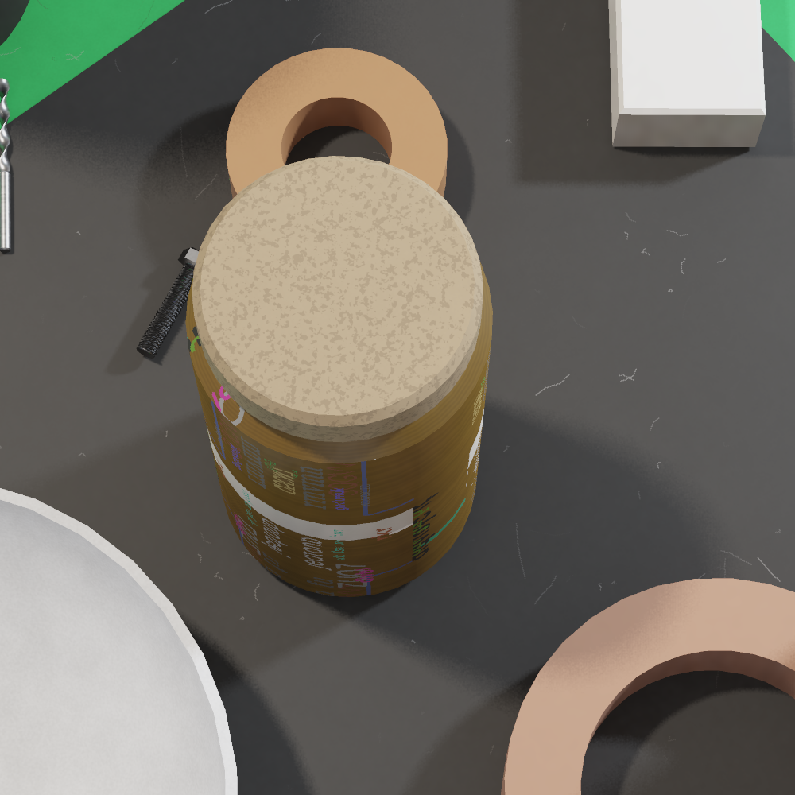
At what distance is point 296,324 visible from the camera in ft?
1.802

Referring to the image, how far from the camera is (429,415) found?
0.560 meters

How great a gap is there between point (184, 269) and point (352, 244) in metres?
0.159

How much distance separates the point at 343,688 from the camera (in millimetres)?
673

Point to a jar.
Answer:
[342, 371]

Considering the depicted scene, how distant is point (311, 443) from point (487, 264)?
0.557ft

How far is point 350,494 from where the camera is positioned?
58.3 centimetres

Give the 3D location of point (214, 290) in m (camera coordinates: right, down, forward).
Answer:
(-0.041, -0.024, 0.552)

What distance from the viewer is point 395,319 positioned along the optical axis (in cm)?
55.0

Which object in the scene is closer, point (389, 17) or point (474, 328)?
point (474, 328)

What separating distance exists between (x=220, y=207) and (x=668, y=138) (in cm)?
13.3

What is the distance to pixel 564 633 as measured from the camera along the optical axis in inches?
26.68

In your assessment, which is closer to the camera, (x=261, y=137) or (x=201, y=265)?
(x=201, y=265)

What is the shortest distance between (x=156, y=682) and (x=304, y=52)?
0.204 meters

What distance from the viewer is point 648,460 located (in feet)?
2.277

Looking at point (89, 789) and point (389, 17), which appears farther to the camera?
point (389, 17)

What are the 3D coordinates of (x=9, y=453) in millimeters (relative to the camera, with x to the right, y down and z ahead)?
(-110, 16, 695)

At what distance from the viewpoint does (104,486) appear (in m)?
0.691
